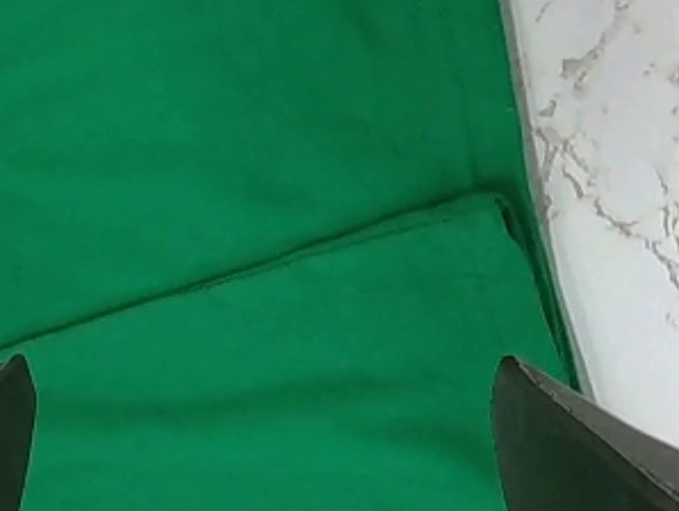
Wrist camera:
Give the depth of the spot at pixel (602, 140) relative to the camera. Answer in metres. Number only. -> 0.242
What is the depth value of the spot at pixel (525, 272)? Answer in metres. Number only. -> 0.257
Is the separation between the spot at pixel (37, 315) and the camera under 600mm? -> yes
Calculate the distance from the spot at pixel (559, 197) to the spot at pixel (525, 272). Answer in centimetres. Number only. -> 2.3
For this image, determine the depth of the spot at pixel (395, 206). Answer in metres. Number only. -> 0.266
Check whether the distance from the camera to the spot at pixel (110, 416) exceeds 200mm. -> yes
